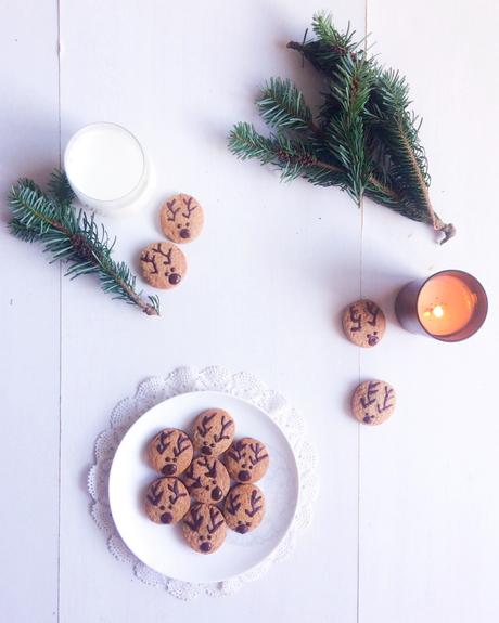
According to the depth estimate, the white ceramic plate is 92.0 cm from the camera.
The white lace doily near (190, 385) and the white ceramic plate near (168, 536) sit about 15.9 cm from each other.
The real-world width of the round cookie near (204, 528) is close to 5.0 cm.
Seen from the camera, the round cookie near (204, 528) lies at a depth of 90.5 cm.
